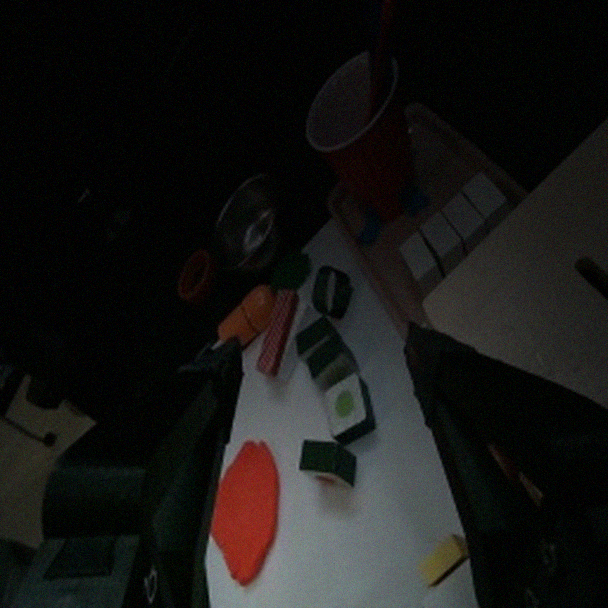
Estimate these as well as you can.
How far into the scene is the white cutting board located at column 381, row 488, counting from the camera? I'd say 0.314 meters.
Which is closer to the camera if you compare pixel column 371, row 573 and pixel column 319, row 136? Pixel column 371, row 573 is closer.
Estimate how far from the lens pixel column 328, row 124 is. 0.398 meters or so.
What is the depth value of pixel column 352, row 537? Approximately 0.311 meters.
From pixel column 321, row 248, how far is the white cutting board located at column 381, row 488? Around 0.231 meters.
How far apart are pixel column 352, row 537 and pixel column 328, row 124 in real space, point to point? It's about 0.303 meters.
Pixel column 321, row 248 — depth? About 0.465 meters.
